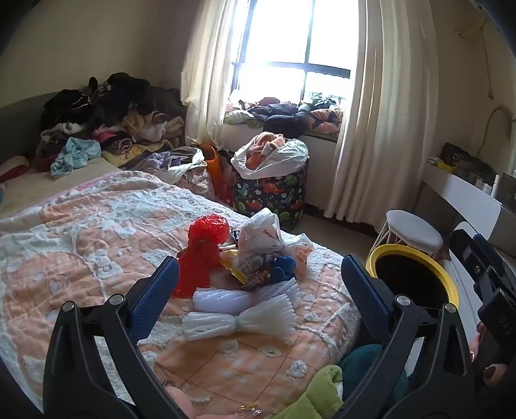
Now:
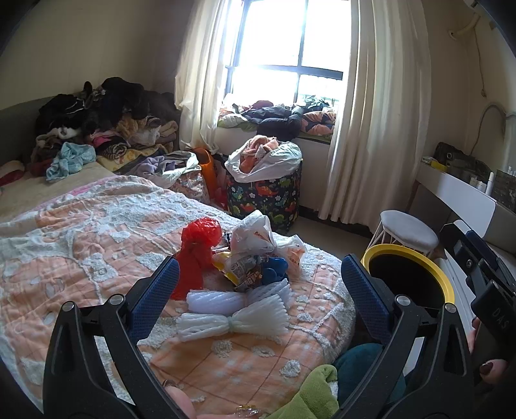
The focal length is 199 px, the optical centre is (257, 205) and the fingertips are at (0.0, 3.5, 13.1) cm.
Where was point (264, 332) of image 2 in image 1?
[271, 332]
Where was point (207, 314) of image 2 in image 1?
[214, 313]
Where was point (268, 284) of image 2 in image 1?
[276, 283]
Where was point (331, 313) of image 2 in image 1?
[337, 313]
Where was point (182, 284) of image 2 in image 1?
[189, 282]
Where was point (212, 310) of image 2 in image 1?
[219, 310]
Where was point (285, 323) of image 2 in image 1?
[292, 323]
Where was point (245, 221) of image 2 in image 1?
[253, 219]
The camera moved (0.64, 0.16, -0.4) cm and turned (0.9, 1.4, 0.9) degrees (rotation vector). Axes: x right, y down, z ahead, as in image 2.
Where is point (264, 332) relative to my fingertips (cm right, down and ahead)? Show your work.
Match in image 1: (271, 332)
Lens distortion: too large to triangulate
Depth ≈ 21.4 cm
Right of the camera ≈ 0.9 cm
Down from the camera ≈ 16.1 cm
Offset = (right, down, depth) - fingertips = (0.9, 16.1, 21.4) - (0.0, 3.5, 13.1) = (0.9, 12.6, 8.3) cm
Is that point where the fingertips would close? no
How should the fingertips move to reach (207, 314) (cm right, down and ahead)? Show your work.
Match in image 1: (214, 313)
Lens distortion: too large to triangulate
Depth ≈ 20.8 cm
Right of the camera ≈ -6.0 cm
Down from the camera ≈ 13.2 cm
Offset = (right, down, depth) - fingertips = (-6.0, 13.2, 20.8) - (0.0, 3.5, 13.1) = (-6.0, 9.7, 7.7) cm
Is that point where the fingertips would close? no
